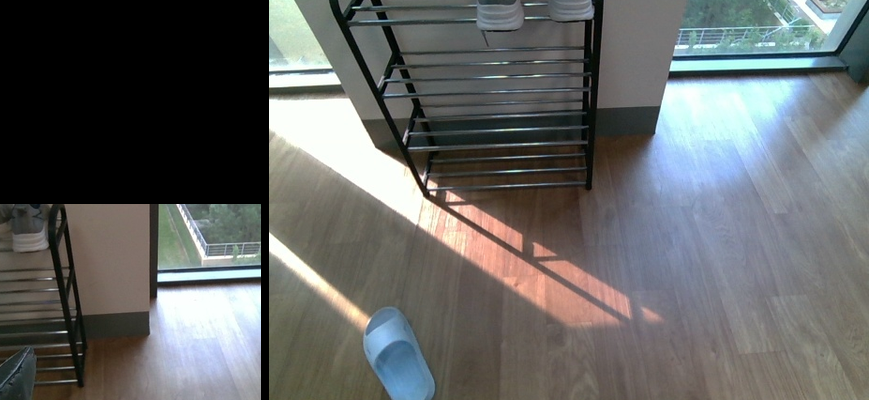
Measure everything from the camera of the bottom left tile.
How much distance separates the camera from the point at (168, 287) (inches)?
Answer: 58.4 in.
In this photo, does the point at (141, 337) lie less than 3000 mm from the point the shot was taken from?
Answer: Yes
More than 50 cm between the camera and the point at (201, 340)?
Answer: Yes
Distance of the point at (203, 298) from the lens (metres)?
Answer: I'd estimate 1.413 m.
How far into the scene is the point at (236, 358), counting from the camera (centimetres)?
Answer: Roughly 114.0 cm from the viewpoint.
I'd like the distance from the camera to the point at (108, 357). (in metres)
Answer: I'd estimate 1.133 m.
